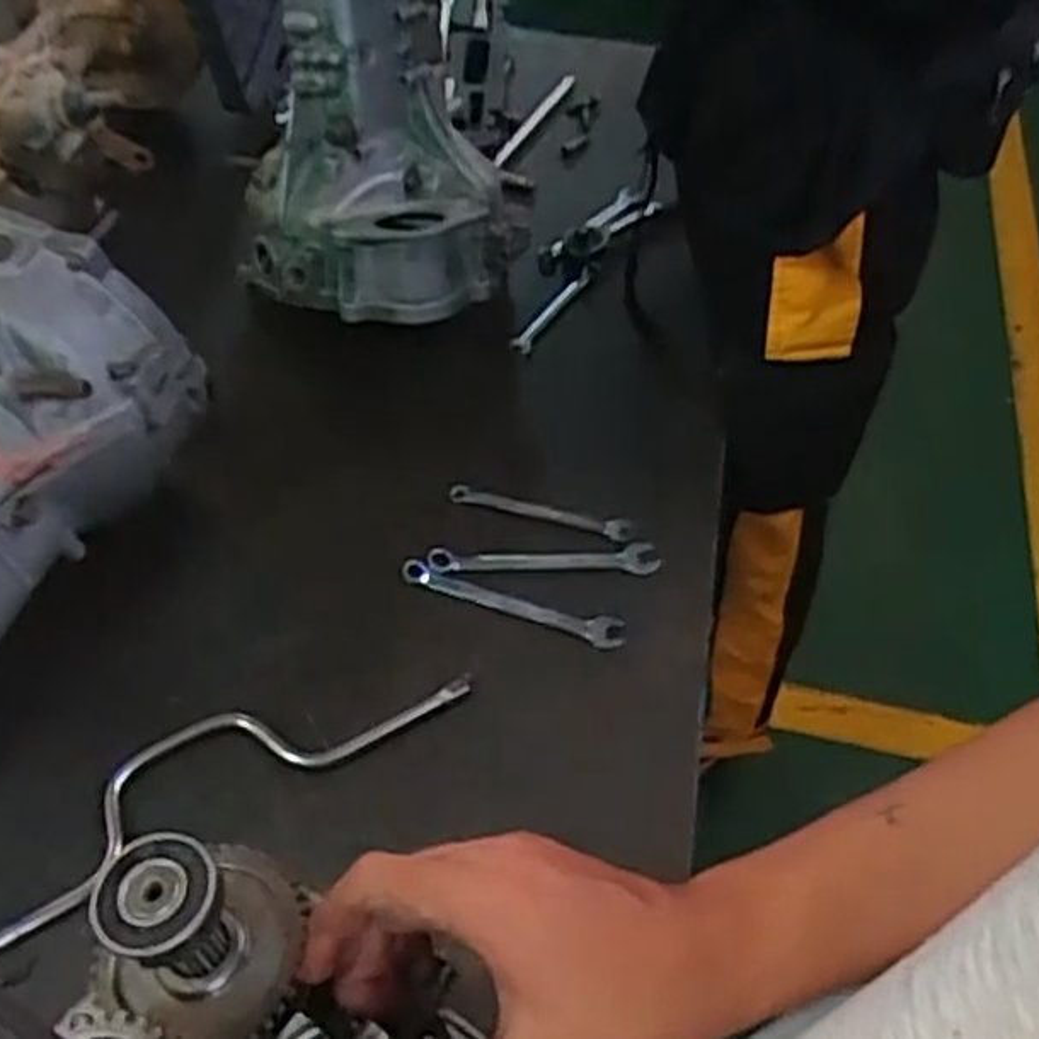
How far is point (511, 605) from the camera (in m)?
0.91
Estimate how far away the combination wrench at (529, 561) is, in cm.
93.9
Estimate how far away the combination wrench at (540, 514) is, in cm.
97.3
